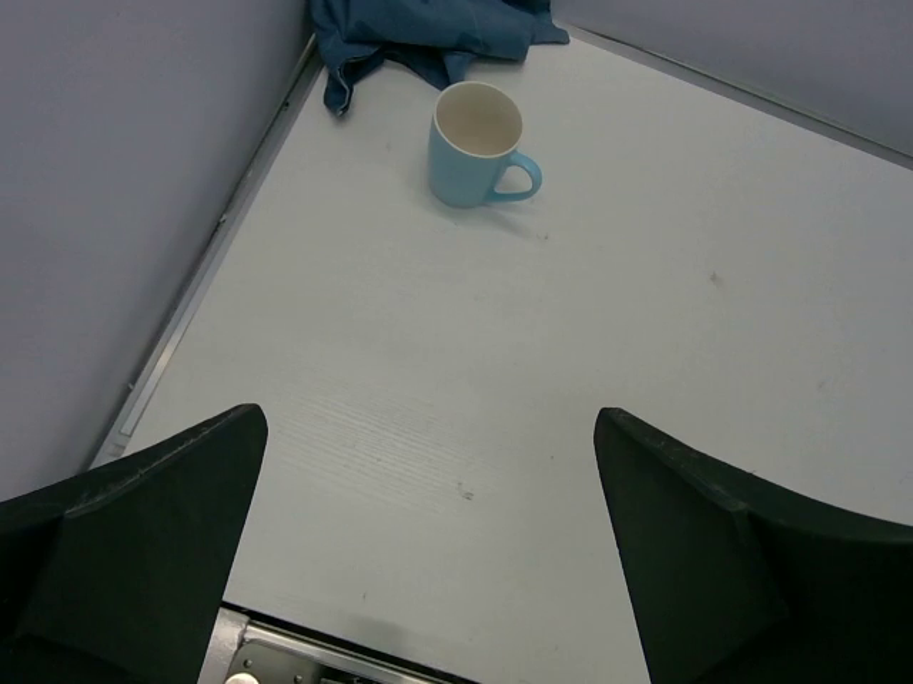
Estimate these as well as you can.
**Question:** The light blue cup at pixel column 477, row 127 — how wide is it in reality? Use a full sentence.
**Answer:** To fit around the light blue cup at pixel column 477, row 127, the fingers should spread 0.084 m.

**Question:** How far is it from the blue cloth at pixel column 432, row 36 over to the light blue cup at pixel column 477, row 127? Reply in plain English.
**Answer:** Straight-line distance, the blue cloth at pixel column 432, row 36 to the light blue cup at pixel column 477, row 127: 0.141 m.

